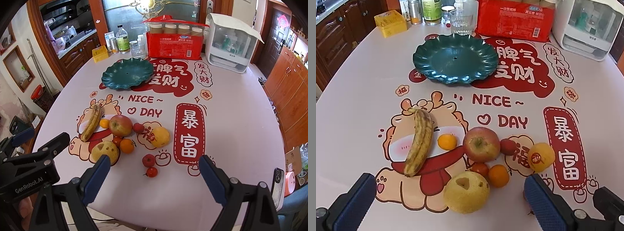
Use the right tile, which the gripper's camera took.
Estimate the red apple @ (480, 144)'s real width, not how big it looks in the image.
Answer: 6 centimetres
